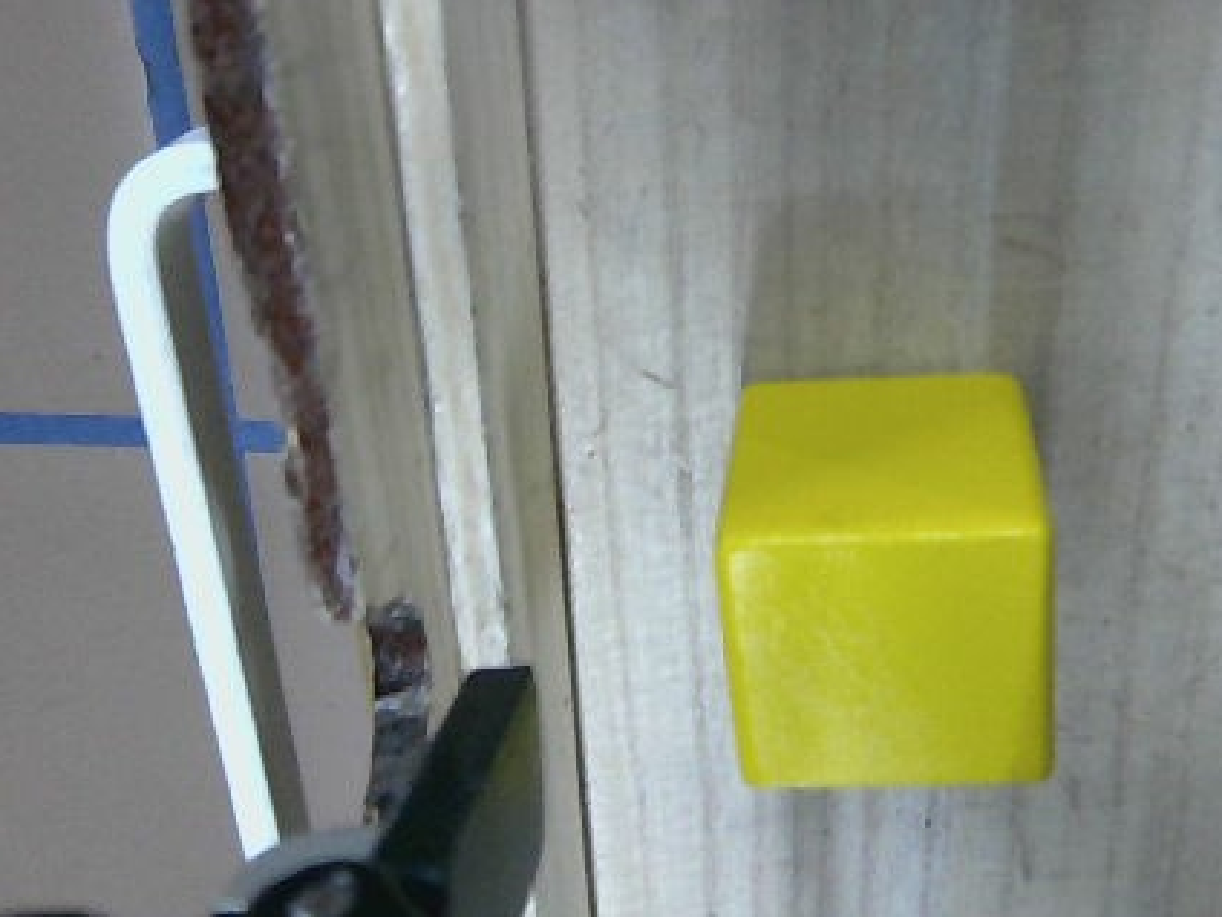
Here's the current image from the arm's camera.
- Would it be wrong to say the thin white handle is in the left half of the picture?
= no
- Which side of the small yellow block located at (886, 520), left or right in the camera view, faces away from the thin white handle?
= right
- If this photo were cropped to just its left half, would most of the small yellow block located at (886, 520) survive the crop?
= no
